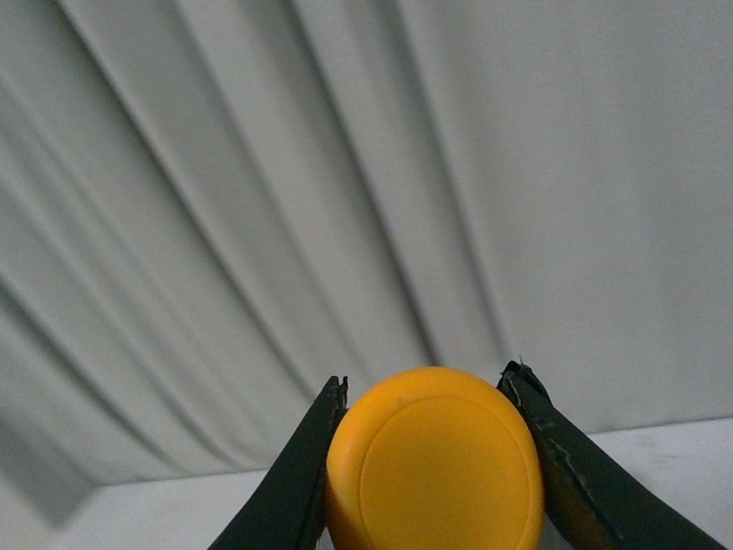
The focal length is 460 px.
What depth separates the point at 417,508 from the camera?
0.222 ft

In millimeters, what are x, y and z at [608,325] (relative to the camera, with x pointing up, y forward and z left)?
(-38, 384, -205)

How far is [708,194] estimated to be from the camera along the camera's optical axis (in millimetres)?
312

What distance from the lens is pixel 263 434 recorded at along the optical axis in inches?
24.43

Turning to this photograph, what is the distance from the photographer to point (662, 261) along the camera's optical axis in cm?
34.4

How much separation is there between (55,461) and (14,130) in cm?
64.1

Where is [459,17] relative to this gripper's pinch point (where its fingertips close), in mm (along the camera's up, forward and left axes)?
(194, 195, -52)

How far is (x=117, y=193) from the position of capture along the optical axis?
45.3 cm

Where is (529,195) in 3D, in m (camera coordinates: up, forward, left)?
(0.064, 0.343, -0.122)

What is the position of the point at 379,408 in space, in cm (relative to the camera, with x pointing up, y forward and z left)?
(-2.0, 7.3, -0.2)

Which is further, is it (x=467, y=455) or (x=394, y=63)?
(x=394, y=63)

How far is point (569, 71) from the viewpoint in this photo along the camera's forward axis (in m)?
0.30

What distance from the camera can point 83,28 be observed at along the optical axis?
355 mm

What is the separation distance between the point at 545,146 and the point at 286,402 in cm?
41.1

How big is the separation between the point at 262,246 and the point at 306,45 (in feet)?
0.61

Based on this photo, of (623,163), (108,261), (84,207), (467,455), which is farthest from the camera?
(108,261)

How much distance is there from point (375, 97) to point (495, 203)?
0.397 feet

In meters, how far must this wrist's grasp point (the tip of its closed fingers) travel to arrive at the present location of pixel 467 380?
0.03

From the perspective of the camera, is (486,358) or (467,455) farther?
(486,358)

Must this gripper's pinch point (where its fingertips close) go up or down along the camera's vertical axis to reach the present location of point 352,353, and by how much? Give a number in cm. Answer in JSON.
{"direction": "down", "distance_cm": 5.5}

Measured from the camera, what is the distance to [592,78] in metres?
0.29

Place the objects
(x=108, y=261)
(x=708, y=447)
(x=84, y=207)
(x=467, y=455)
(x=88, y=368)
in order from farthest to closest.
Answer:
(x=88, y=368), (x=108, y=261), (x=84, y=207), (x=708, y=447), (x=467, y=455)

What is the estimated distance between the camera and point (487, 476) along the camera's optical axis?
70 mm

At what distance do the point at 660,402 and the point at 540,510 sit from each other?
0.43 metres

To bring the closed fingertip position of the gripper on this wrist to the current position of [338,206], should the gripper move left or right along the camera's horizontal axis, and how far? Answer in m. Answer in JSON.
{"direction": "left", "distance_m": 0.032}

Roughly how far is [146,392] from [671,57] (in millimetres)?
679

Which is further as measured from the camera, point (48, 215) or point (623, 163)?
point (48, 215)
